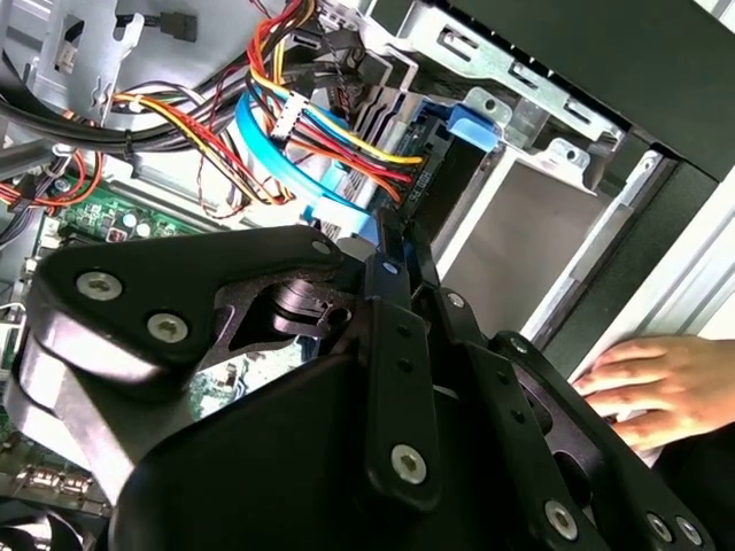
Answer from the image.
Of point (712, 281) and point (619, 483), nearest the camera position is point (619, 483).
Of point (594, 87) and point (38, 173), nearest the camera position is point (594, 87).
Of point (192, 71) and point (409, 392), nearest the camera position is point (409, 392).
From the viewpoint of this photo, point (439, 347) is 11.1 cm away.
